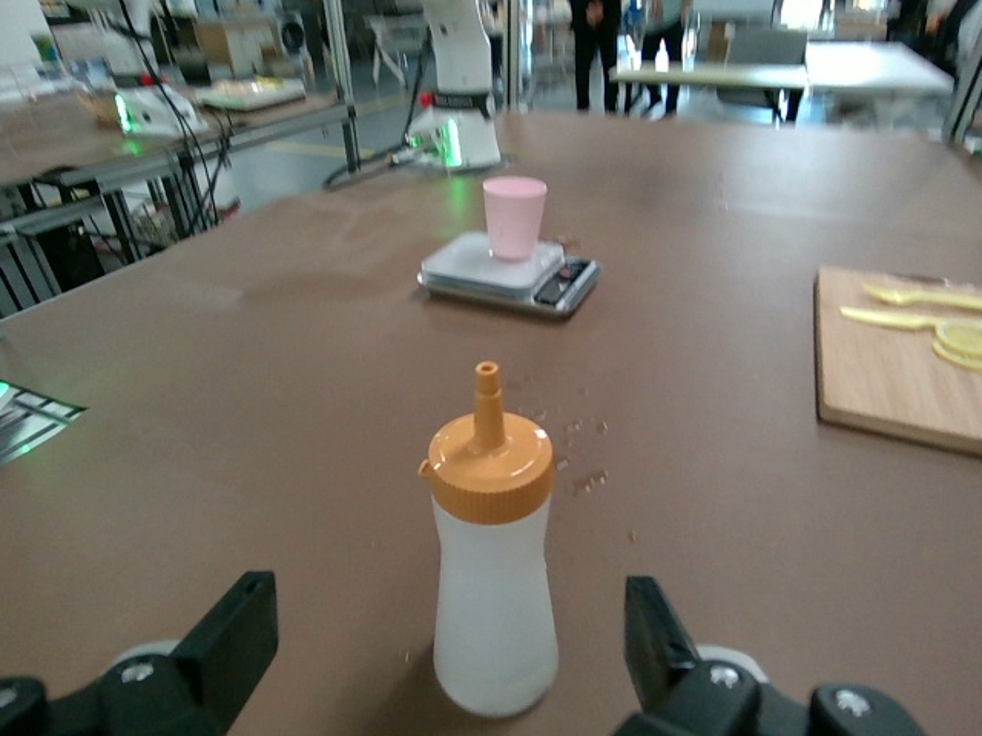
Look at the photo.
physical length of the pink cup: 4.2 in
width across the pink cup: 2.7 in
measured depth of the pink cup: 27.3 in
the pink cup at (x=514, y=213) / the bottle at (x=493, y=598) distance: 20.0 in
